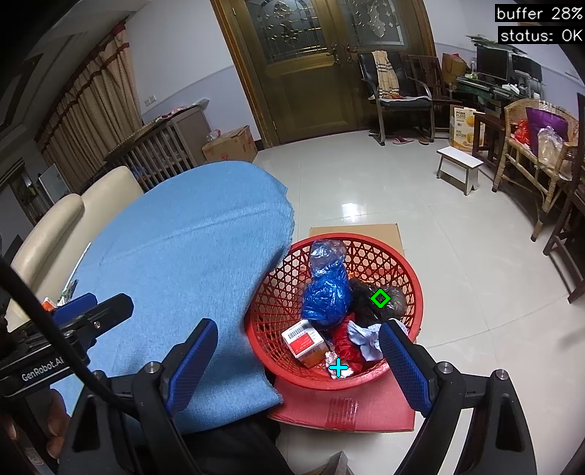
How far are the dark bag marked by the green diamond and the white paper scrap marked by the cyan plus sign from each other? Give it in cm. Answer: 11.7 cm
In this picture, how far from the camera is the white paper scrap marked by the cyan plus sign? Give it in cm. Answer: 29.2 cm
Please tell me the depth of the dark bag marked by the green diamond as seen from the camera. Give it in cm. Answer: 28.1 cm
